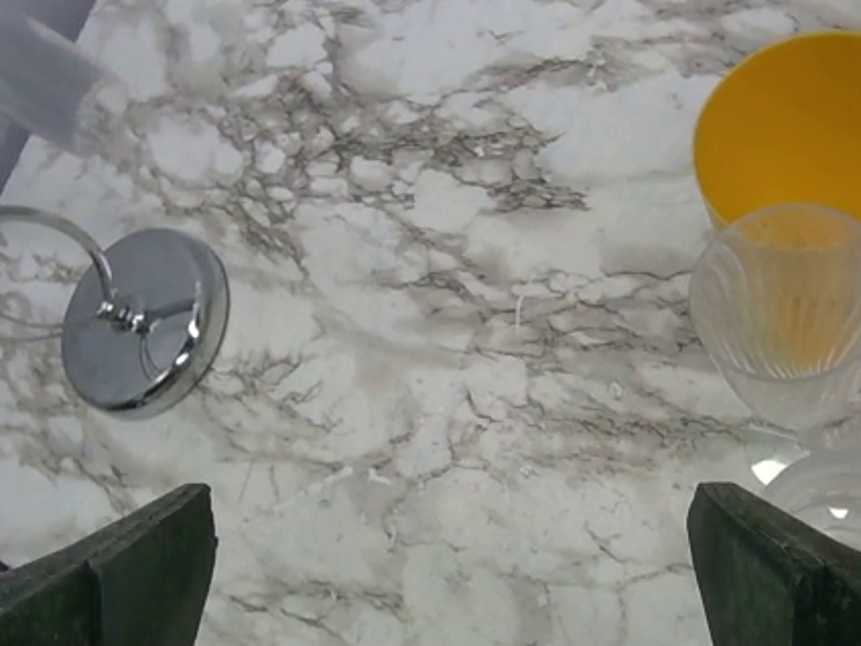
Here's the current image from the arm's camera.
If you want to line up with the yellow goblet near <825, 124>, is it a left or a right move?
right
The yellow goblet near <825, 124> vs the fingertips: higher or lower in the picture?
higher
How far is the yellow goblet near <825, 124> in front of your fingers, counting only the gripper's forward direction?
0.188m
